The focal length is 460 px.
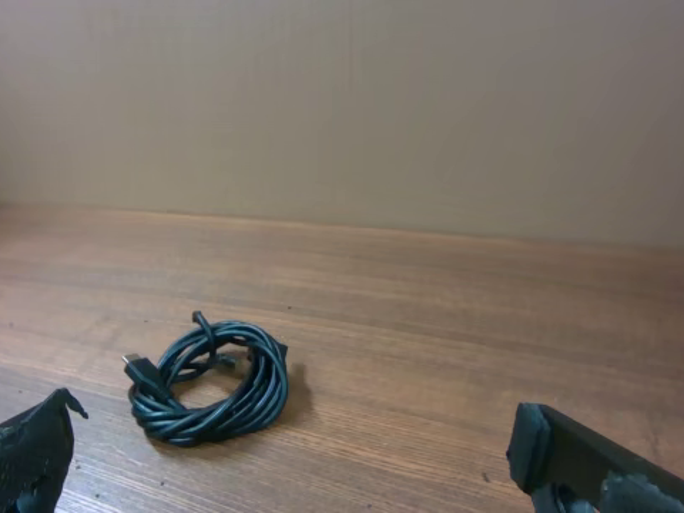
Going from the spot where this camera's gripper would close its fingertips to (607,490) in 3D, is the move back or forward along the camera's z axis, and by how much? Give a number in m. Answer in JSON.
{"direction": "back", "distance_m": 0.021}

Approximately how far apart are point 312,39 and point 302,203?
0.714ft

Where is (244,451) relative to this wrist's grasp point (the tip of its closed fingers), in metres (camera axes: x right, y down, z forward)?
(-0.058, 0.100, 0.219)

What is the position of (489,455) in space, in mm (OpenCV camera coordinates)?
(95, 130, 310)

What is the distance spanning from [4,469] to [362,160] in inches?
22.69

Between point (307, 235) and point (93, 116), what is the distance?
1.342ft

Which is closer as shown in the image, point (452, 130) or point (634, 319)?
point (634, 319)

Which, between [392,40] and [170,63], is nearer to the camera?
[392,40]

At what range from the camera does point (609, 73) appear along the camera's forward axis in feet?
1.646

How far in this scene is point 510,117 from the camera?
54.6 centimetres

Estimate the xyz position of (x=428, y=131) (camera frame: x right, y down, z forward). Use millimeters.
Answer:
(104, -153, 578)

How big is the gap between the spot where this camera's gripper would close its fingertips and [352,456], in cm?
23.7

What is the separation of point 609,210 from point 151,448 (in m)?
0.538

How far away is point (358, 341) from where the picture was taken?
16.63 inches

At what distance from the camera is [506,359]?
39.4 cm

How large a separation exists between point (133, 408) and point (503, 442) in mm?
261

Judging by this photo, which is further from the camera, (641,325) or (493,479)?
(641,325)

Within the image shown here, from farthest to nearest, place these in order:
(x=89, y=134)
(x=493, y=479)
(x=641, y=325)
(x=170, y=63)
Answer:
1. (x=89, y=134)
2. (x=170, y=63)
3. (x=641, y=325)
4. (x=493, y=479)

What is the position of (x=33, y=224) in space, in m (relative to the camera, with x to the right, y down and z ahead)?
(-0.515, -0.054, 0.723)

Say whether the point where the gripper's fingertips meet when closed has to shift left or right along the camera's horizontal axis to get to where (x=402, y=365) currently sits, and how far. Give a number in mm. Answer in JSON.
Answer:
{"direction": "right", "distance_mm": 59}

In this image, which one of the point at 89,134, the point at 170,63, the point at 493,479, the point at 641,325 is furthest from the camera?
the point at 89,134

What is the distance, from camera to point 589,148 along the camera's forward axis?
1.762ft

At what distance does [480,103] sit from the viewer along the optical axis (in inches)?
21.55

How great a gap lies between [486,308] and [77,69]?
2.229ft

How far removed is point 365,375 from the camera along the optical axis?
1.249 ft

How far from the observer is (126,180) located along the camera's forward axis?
0.743m

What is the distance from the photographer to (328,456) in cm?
30.9
